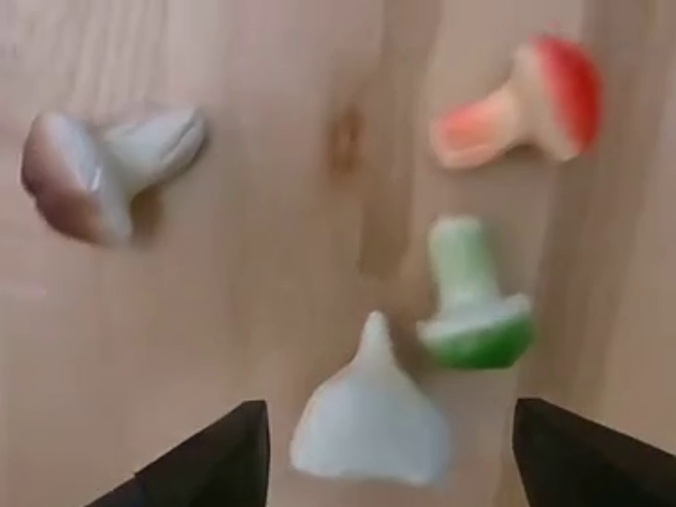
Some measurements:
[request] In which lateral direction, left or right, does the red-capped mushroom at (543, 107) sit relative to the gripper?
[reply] Going by the photo, right.
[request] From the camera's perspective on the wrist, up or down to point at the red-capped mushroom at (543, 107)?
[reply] Looks like up.
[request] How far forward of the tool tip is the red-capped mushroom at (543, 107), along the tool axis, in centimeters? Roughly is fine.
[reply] About 3 centimetres, forward only.
